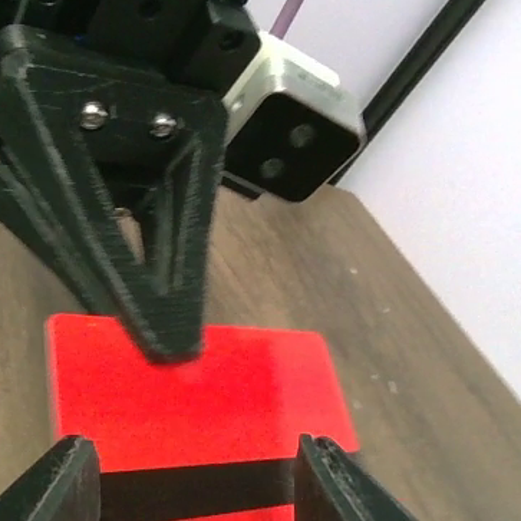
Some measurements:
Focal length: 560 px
(1) Measure how far the red card is from the gripper's fingertips.
Solution: 3.5 centimeters
